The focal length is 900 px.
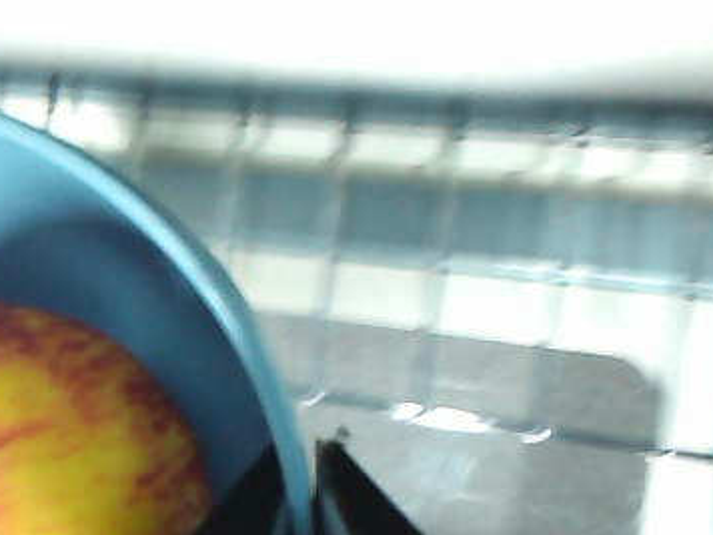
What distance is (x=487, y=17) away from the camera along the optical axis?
0.160m

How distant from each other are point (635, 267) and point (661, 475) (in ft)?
0.186

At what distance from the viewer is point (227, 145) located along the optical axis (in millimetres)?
278

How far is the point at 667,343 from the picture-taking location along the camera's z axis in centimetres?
24.7

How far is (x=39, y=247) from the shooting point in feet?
0.465

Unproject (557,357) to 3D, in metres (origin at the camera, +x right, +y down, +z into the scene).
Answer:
(0.056, 0.025, 0.254)

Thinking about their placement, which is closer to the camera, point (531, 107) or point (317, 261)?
point (531, 107)

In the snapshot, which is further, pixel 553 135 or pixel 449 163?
pixel 449 163

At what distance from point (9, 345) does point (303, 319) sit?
0.150 meters

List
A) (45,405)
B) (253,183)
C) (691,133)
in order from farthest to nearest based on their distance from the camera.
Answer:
(253,183)
(691,133)
(45,405)

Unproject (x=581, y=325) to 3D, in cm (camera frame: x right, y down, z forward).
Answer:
(6.2, 1.6, 25.3)

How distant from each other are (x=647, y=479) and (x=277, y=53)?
0.494ft

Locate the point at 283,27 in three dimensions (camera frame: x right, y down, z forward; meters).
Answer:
(-0.014, -0.047, 0.178)

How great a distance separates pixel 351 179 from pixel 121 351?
14.0 centimetres

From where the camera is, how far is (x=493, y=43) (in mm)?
175

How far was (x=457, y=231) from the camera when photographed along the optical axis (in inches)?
10.28

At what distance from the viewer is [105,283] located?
14.2 cm

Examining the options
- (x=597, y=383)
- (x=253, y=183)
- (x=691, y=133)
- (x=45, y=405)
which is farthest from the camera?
(x=253, y=183)

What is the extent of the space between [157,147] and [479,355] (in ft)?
0.391

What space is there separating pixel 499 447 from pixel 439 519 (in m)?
0.028

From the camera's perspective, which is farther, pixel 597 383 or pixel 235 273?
pixel 235 273

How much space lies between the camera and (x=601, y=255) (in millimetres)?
252

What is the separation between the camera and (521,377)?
0.256m
